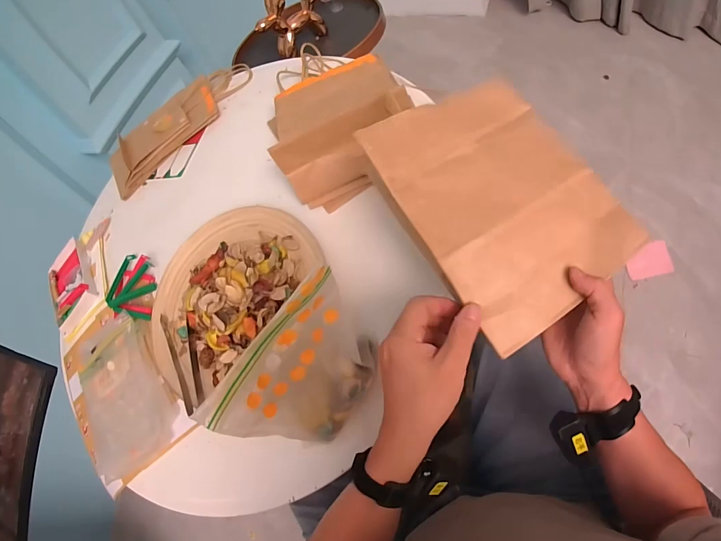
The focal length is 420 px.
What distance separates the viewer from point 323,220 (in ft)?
2.017

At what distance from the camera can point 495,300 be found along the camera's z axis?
368 millimetres

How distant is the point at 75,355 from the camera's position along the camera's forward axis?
0.687 metres

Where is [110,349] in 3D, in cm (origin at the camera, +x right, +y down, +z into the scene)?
(-44.2, 13.6, 62.6)

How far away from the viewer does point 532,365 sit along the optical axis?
51.9 centimetres

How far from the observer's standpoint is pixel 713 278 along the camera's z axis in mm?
882

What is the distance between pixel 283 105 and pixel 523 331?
56.1cm

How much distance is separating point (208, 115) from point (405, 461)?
78.6cm

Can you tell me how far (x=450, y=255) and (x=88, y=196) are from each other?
1.031 metres

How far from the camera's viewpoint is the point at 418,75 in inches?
63.33

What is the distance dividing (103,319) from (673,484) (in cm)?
92.3

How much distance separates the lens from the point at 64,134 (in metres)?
0.863

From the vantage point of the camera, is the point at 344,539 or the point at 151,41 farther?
the point at 151,41

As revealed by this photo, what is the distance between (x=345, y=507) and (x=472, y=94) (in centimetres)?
46.4

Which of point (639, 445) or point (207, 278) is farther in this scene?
point (207, 278)

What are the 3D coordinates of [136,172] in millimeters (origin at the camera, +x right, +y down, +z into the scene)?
(-507, -215, 818)

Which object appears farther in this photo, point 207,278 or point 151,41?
point 151,41

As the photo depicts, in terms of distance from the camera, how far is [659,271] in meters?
0.937

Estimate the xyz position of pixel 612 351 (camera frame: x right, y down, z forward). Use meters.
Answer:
(0.233, 0.077, 0.332)

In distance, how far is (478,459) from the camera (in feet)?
1.891

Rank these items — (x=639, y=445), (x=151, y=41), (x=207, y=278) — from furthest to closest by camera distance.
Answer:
(x=151, y=41) > (x=207, y=278) > (x=639, y=445)

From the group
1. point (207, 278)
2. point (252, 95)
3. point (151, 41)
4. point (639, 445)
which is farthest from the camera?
point (151, 41)

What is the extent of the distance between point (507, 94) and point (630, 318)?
2.711 feet
